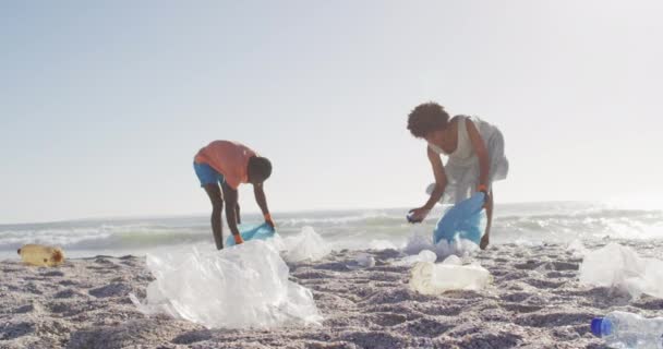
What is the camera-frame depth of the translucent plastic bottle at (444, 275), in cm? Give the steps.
Edge pixels: (408, 283), (491, 276)
Actual size parallel to the image plane ≈ 37.8 cm
Size in pixels = √((491 - 408)² + (283 - 276)²) = 83 px
Focal length ≈ 510 px
Distance from the camera = focal length × actual size / size in pixels = 510 × 37.8 / 83 = 232.3 cm
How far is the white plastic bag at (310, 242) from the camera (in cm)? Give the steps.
Edge pixels: (284, 245), (331, 245)
Actual size parallel to the image plane ≈ 35.9 cm
Size in pixels = 331 - 284 = 47 px
Distance from the camera = focal length × actual size / size in pixels = 510 × 35.9 / 47 = 389.6 cm
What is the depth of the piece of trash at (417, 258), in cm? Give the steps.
Edge pixels: (393, 263), (436, 256)
Actual size parallel to the image plane ≈ 28.1 cm
Size in pixels = √((436 - 393)² + (263 - 256)²) = 44 px
Distance from the camera = focal length × actual size / size in pixels = 510 × 28.1 / 44 = 325.7 cm
